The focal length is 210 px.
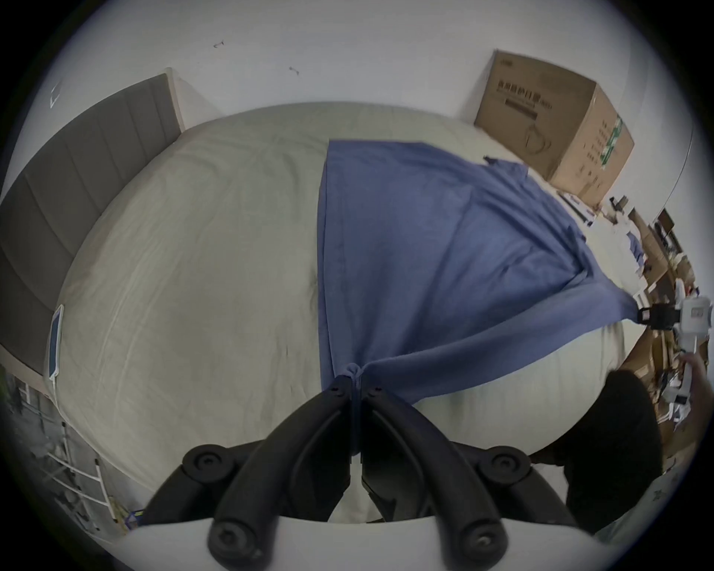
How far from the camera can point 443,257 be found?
0.219m

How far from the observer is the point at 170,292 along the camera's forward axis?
0.176 metres

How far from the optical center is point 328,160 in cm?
32.6

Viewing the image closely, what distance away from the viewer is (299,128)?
436 millimetres

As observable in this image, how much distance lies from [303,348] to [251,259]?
114 mm

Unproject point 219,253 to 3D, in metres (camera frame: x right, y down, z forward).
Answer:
(-0.157, -0.038, 0.207)

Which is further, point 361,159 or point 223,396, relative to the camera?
point 361,159

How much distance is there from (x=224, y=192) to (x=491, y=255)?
39.6cm

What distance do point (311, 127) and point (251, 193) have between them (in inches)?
12.83

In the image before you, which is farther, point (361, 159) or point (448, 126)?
point (448, 126)

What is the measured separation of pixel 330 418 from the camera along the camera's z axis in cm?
7.0

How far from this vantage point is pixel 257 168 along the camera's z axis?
0.308 metres

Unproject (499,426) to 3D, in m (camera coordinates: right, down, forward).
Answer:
(0.129, 0.127, 0.135)

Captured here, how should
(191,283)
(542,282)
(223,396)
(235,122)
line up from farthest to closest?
(235,122)
(542,282)
(191,283)
(223,396)

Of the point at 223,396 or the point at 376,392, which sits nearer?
the point at 376,392

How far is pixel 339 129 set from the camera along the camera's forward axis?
1.432ft

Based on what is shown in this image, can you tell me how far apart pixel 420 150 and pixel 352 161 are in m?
0.146

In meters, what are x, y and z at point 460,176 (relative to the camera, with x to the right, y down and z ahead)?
(0.184, -0.197, 0.318)

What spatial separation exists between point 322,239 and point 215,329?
14.3 cm

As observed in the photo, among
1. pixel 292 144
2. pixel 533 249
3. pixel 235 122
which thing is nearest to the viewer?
pixel 533 249

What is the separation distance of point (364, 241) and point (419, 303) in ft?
0.294

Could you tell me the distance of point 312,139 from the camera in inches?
15.27

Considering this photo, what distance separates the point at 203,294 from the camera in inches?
7.03
